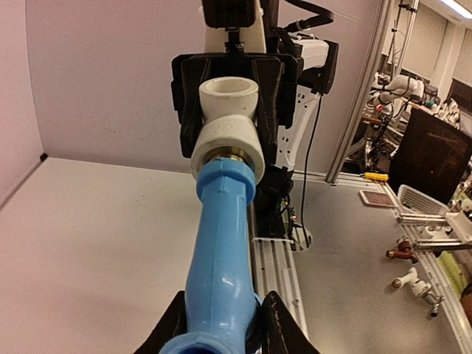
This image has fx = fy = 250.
Question: What's the horizontal offset of the faucet located at (222, 258) from the tool tip in this view?
Answer: Left by 3 millimetres

Question: Say how the jaws should travel, in their own frame, to arrive at the fitting located at (229, 129).
(a) left by 1 millimetre, down by 54 millimetres, forward by 54 millimetres
(b) left by 1 millimetre, up by 54 millimetres, forward by 54 millimetres
Answer: b

Question: how far away is the faucet located at (222, 258) from the camera in this shot
(a) 77 millimetres
(b) 132 millimetres
(c) 227 millimetres
Answer: a

